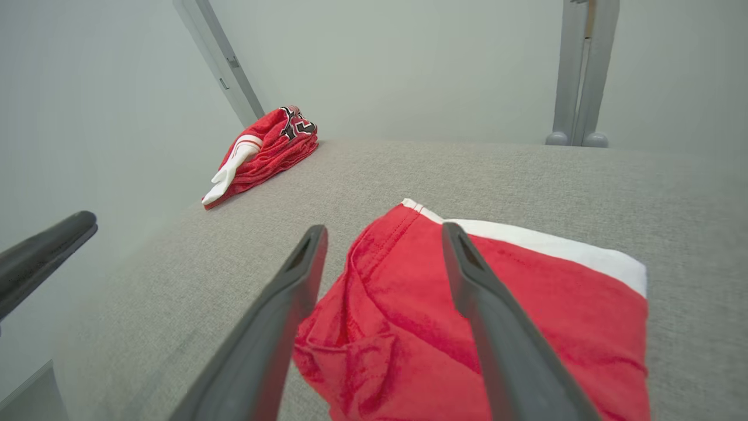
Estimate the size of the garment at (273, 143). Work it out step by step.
Real span ≈ 18.5 cm
Opposite edges: (214, 183), (308, 121)
Span in pixels = √((308 − 214)² + (183 − 121)²) = 113 px
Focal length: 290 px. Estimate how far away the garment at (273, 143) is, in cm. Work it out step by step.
Depth = focal length × real span / span in pixels = 290 × 18.5 / 113 = 47.5 cm
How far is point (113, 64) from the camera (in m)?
0.70
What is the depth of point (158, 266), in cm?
36.4
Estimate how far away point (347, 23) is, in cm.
68.6
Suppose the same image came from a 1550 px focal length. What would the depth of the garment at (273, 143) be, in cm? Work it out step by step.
Depth = focal length × real span / span in pixels = 1550 × 18.5 / 113 = 253.8 cm
